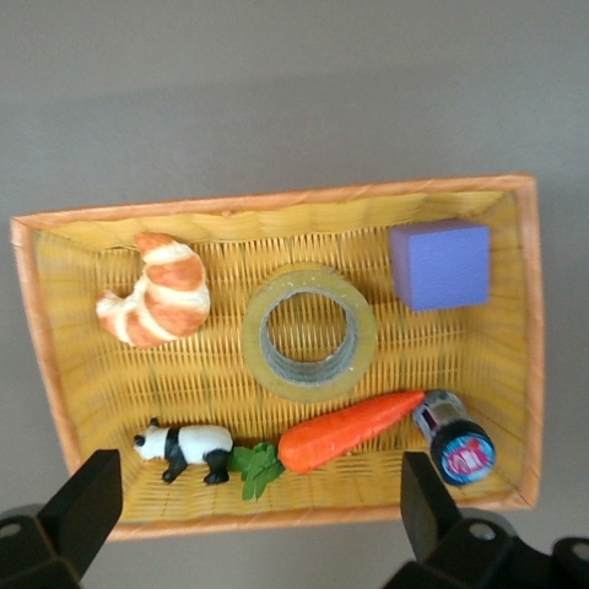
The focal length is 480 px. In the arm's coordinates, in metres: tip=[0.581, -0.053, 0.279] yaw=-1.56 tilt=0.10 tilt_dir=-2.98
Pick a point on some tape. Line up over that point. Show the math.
Tape: at (291, 379)
Where the gripper would land: (275, 312)
Offset right in the image ≈ 0.012 m
Offset up in the image ≈ -0.049 m
Image right, in the arm's axes = (cos(yaw), sin(yaw)) = (cos(-1.56), sin(-1.56)) = (0.011, -1.000)
Image up, in the arm's axes = (-sin(yaw), cos(yaw)) = (1.000, 0.011)
Move = offset right × image right + offset up × image up = 0.012 × (0.011, -1.000) + (-0.049) × (1.000, 0.011) = (-0.049, -0.013) m
Goal = tip + move = (0.581, -0.053) + (-0.049, -0.013) = (0.532, -0.066) m
Distance to move = √((-0.049)² + (-0.013)²) = 0.051 m
Lined up to begin with (within 0.02 m)? 0.051 ≥ 0.02, so no
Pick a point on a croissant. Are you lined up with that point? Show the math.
Croissant: at (168, 303)
Where the gripper would land: (275, 312)
Offset right in the image ≈ -0.084 m
Offset up in the image ≈ 0.021 m
Image right, in the arm's axes = (cos(yaw), sin(yaw)) = (cos(-1.56), sin(-1.56)) = (0.011, -1.000)
Image up, in the arm's axes = (-sin(yaw), cos(yaw)) = (1.000, 0.011)
Move = offset right × image right + offset up × image up = -0.084 × (0.011, -1.000) + 0.021 × (1.000, 0.011) = (0.020, 0.084) m
Goal = tip + move = (0.581, -0.053) + (0.020, 0.084) = (0.601, 0.031) m
Distance to move = √(0.020² + 0.084²) = 0.086 m
Lined up (within 0.02 m)? 0.086 ≥ 0.02, so no
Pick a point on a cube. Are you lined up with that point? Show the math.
Cube: at (438, 257)
Where the gripper would land: (275, 312)
Offset right in the image ≈ 0.127 m
Offset up in the image ≈ 0.055 m
Image right, in the arm's axes = (cos(yaw), sin(yaw)) = (cos(-1.56), sin(-1.56)) = (0.011, -1.000)
Image up, in the arm's axes = (-sin(yaw), cos(yaw)) = (1.000, 0.011)
Move = offset right × image right + offset up × image up = 0.127 × (0.011, -1.000) + 0.055 × (1.000, 0.011) = (0.056, -0.126) m
Goal = tip + move = (0.581, -0.053) + (0.056, -0.126) = (0.637, -0.179) m
Distance to move = √(0.056² + (-0.126)²) = 0.138 m
Lined up (within 0.02 m)? 0.138 ≥ 0.02, so no
